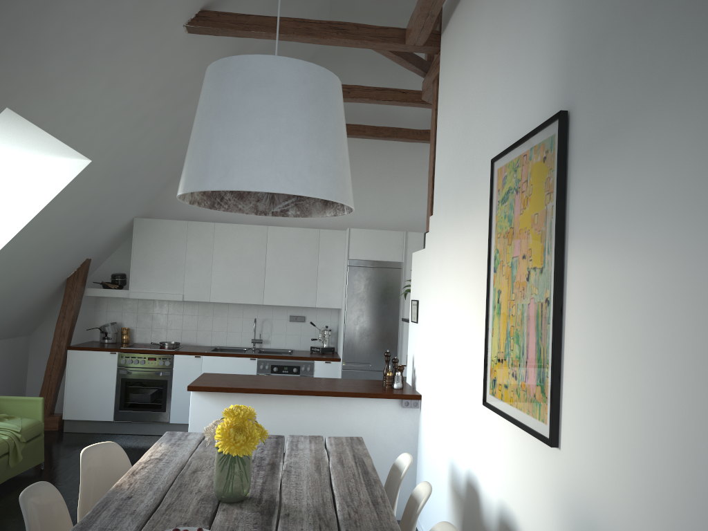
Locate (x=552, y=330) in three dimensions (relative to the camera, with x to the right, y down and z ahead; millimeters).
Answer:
(698, 230, 2161)

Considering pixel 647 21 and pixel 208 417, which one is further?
pixel 208 417

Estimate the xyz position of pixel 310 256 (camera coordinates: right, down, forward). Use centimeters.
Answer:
(-50, -11, 706)

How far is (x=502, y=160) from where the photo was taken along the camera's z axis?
9.19ft

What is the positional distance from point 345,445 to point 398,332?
11.3 ft

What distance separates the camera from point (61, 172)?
16.1 feet

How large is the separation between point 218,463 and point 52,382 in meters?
5.06

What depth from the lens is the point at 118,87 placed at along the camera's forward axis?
14.3 ft

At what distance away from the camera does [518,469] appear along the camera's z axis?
248 cm

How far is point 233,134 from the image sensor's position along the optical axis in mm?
2149

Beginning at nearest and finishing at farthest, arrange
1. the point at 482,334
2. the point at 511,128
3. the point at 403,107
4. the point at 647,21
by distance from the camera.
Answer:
the point at 647,21
the point at 511,128
the point at 482,334
the point at 403,107

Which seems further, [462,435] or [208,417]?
[208,417]

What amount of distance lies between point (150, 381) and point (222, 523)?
15.6 feet

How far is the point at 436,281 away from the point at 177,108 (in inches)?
116

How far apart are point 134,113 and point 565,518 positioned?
4292mm

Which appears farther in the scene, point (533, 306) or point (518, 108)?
point (518, 108)

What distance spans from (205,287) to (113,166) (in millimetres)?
1991

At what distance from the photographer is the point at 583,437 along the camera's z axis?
76.3 inches

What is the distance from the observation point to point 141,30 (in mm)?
4024

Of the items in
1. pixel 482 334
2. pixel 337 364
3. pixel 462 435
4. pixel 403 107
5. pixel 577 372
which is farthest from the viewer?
pixel 403 107

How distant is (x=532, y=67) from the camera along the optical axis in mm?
2576

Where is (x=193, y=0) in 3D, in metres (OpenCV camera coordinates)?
(-1.12, -1.85, 4.27)

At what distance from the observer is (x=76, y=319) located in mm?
6786
